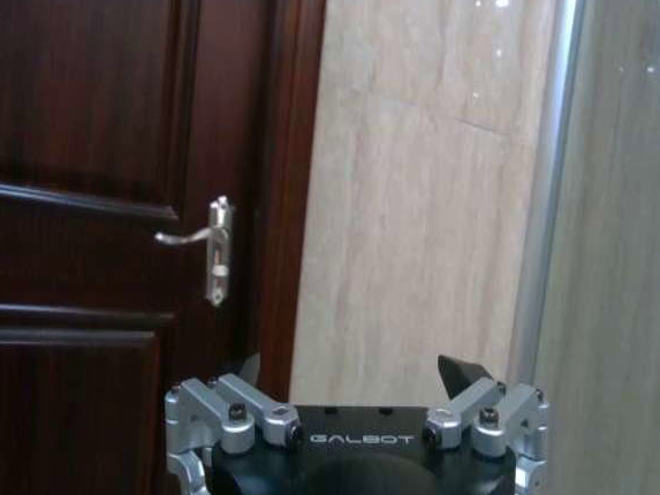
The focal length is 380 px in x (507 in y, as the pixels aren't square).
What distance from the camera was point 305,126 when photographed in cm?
58.7

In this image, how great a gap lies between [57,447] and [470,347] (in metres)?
0.745

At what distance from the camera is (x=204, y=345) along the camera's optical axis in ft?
2.204

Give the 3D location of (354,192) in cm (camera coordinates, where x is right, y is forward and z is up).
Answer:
(4.3, 64.6, 7.2)

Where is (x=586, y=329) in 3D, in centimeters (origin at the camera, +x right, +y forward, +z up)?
(57.7, 83.5, -13.8)

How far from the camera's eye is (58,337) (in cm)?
59.7

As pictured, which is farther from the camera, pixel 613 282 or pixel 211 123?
pixel 613 282

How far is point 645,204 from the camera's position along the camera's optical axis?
2.818 ft

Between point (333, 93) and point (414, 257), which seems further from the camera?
point (414, 257)

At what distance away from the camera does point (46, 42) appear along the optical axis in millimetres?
562

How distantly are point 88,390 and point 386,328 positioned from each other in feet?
1.677

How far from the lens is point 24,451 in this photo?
600 millimetres

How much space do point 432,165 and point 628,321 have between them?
59.2 centimetres

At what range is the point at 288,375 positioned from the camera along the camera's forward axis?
608 millimetres

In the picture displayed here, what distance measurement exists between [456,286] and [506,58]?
1.147 ft

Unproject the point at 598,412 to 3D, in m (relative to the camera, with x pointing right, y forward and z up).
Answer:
(0.618, 0.858, -0.285)

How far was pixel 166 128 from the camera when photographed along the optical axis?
2.052 ft

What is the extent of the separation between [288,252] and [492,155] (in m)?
0.434

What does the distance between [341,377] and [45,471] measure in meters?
0.496

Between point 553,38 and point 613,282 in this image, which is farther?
point 613,282

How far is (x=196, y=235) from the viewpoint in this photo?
0.613 metres

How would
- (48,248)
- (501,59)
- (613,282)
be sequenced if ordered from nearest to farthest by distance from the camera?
(48,248) < (501,59) < (613,282)

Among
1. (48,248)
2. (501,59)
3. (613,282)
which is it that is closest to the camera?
(48,248)
